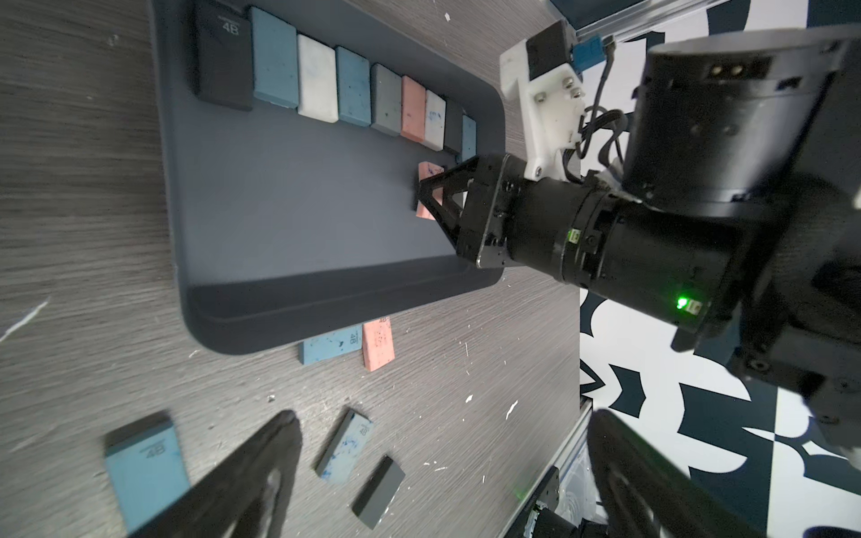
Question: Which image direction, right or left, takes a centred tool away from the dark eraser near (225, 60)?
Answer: right

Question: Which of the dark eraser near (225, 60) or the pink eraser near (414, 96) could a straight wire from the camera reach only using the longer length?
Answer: the pink eraser

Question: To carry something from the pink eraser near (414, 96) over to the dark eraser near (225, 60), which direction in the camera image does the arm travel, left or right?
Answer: left

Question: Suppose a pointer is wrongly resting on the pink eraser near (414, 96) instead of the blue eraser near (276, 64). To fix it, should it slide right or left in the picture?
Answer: left

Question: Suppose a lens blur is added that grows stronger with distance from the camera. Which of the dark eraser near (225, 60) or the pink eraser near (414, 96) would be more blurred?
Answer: the pink eraser

